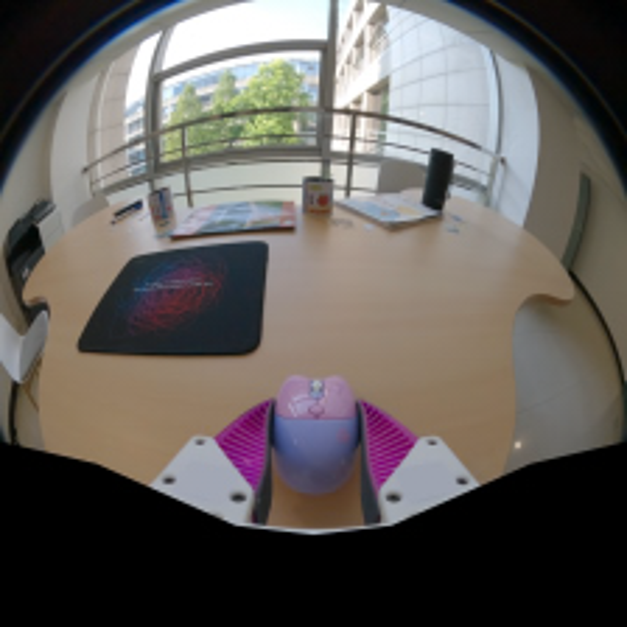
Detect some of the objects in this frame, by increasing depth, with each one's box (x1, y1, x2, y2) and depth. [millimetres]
black mouse pad: [78, 241, 269, 355]; 304 mm
small patterned can: [302, 176, 333, 216]; 499 mm
colorful magazine: [171, 202, 297, 238]; 515 mm
small patterned can: [148, 188, 174, 230]; 521 mm
open book: [336, 193, 442, 230]; 578 mm
black cylindrical speaker: [423, 148, 453, 210]; 586 mm
white chair: [378, 160, 425, 193]; 1262 mm

